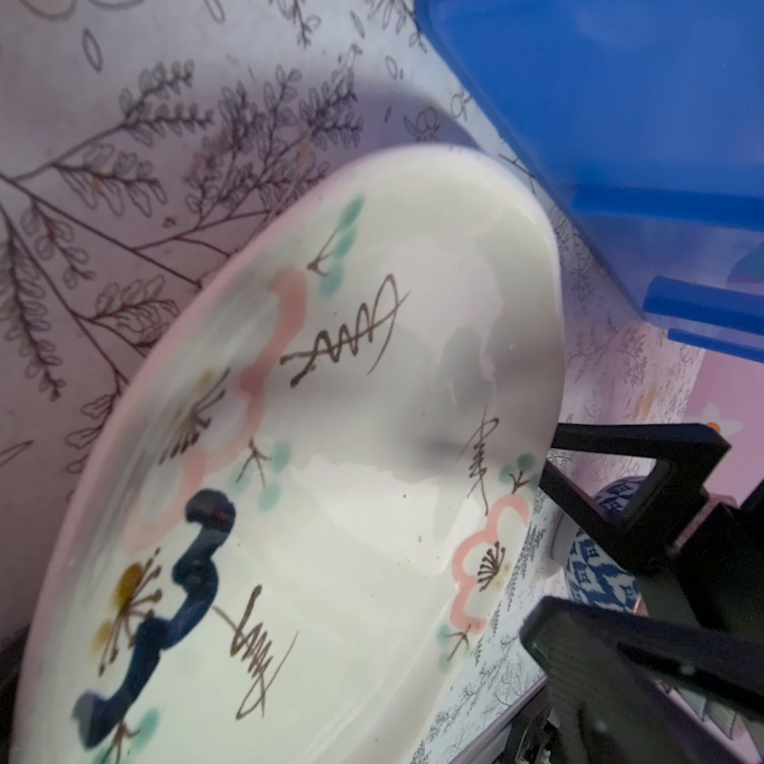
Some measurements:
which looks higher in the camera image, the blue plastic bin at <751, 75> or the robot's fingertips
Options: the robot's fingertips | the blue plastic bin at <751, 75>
the blue plastic bin at <751, 75>
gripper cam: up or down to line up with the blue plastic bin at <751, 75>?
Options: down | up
up
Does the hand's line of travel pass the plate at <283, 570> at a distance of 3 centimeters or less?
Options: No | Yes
Yes
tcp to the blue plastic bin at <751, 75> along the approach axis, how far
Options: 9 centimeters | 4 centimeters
4 centimeters
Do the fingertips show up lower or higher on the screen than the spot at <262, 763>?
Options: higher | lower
higher
